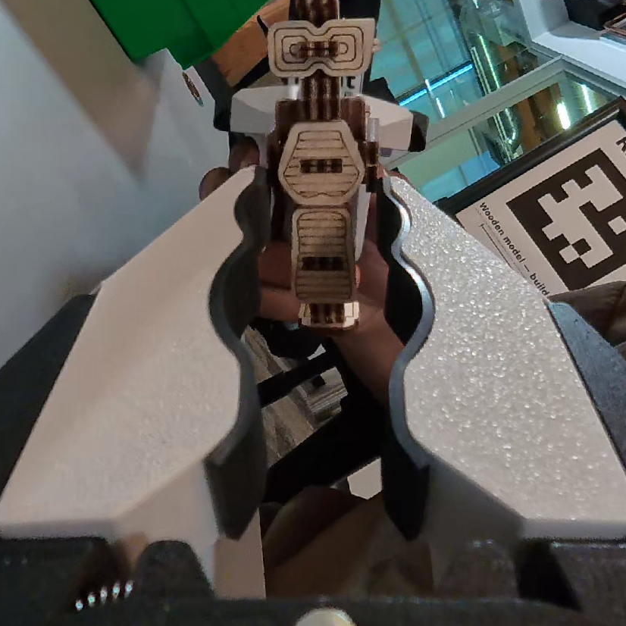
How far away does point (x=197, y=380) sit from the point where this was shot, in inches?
3.2 in
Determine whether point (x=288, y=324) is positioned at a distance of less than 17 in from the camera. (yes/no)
Yes
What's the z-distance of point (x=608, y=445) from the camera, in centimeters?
7.3 cm
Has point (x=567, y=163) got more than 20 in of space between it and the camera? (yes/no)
Yes
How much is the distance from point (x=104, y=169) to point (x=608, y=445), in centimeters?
24.5 cm
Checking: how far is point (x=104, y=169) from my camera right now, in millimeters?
266 mm
